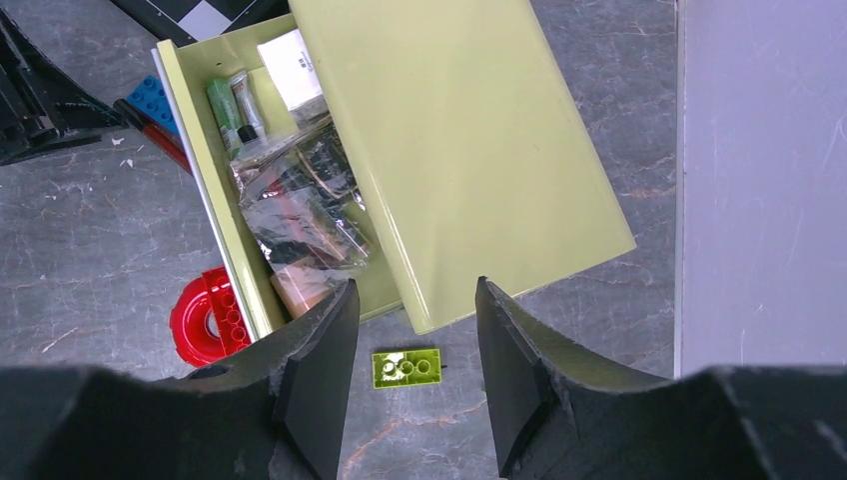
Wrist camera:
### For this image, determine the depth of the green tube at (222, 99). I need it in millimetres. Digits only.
348

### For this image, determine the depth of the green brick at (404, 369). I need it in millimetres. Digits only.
415

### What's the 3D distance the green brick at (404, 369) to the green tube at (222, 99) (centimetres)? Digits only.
28.6

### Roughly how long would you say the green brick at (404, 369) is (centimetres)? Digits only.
6.4

